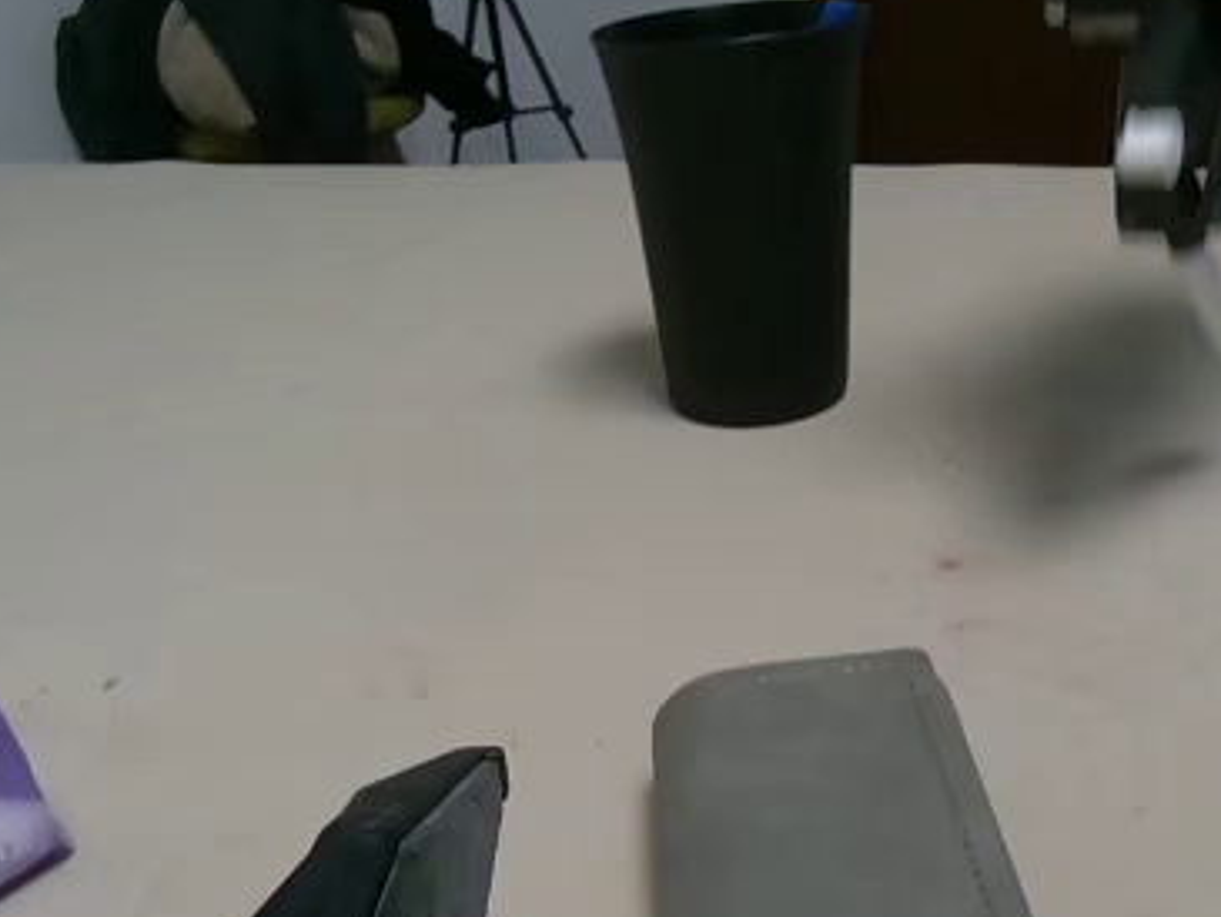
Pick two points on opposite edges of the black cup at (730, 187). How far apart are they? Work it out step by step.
Real size ≈ 13.1 cm
Opposite edges: (730, 8), (730, 423)
Size in pixels = 423 − 8 = 415 px
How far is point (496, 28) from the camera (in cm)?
225.4
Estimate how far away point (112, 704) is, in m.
0.31
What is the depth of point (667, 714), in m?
0.25
